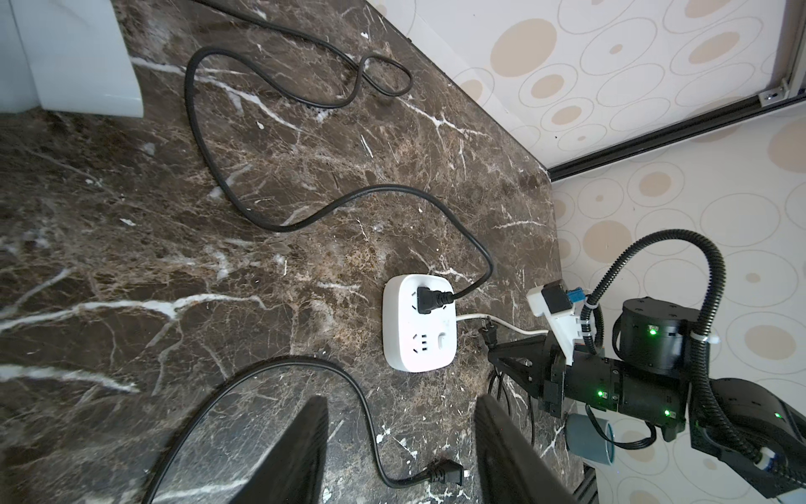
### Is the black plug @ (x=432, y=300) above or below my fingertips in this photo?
above

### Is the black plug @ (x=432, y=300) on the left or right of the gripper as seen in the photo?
right

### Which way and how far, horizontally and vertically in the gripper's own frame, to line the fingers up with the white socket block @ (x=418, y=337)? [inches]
0.8 right and 4.8 down

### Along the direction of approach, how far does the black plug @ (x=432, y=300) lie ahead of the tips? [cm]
19.3

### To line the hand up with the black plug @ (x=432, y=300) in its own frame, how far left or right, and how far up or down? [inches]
1.4 right and 3.8 down

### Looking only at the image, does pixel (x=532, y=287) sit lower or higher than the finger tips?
higher

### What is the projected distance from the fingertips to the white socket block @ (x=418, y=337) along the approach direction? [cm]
16.7

